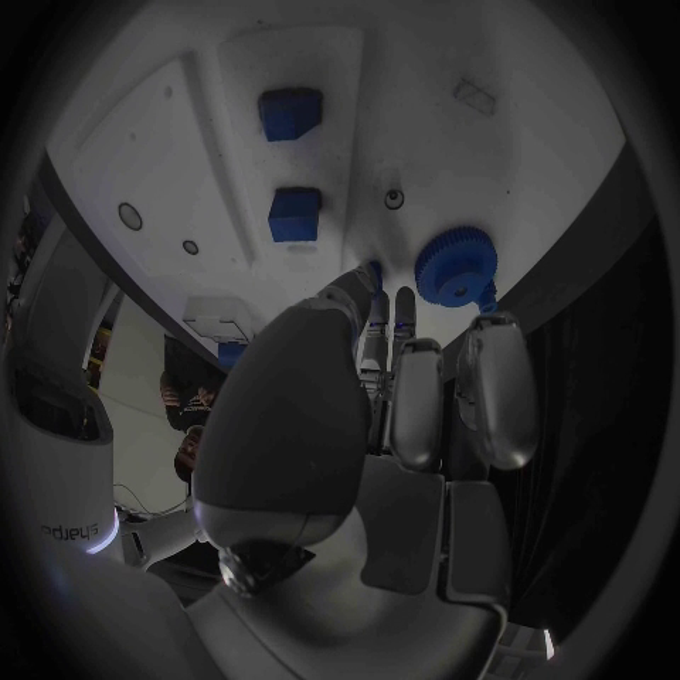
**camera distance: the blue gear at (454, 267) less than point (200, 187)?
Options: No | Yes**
No

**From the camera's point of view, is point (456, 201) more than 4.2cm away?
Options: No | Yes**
Yes

